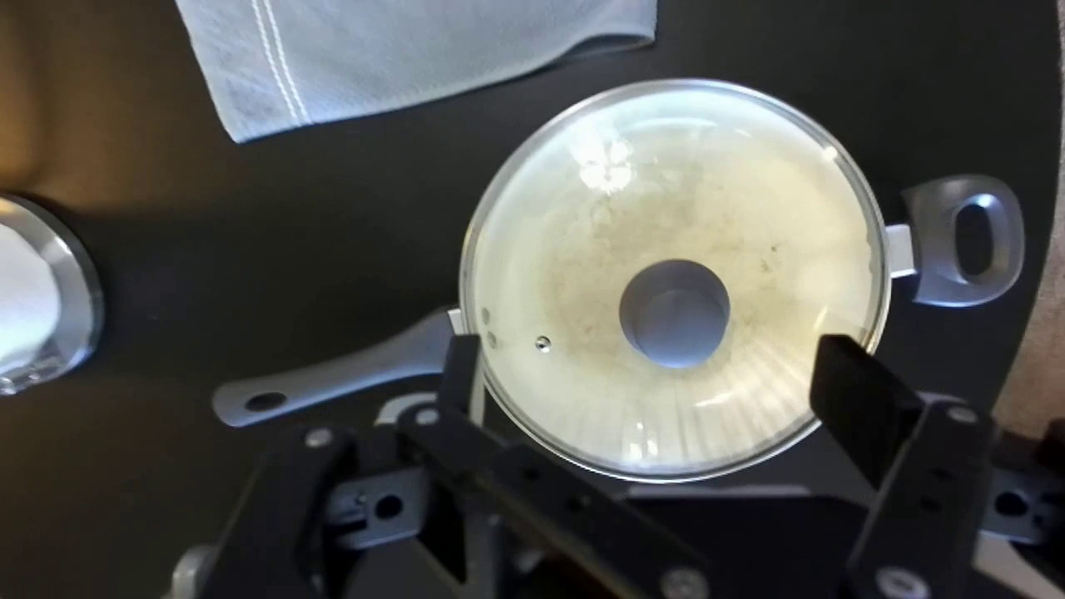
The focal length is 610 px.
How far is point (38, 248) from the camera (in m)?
0.50
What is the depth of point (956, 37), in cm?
40.9
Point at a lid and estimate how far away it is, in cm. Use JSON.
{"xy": [660, 338], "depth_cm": 36.1}
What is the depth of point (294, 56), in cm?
45.4
